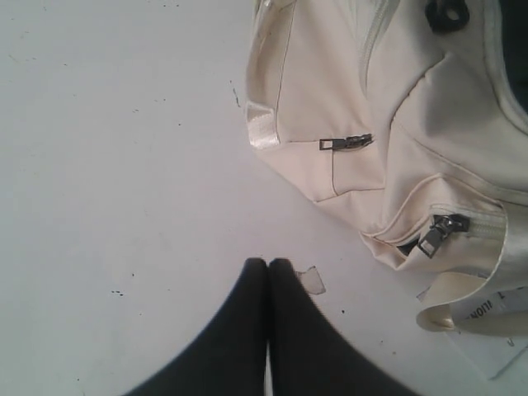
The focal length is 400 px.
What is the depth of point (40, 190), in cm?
29.5
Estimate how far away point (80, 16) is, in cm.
40.7
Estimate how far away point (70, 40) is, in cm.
38.8
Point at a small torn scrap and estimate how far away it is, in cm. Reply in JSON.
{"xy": [312, 284], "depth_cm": 25.9}
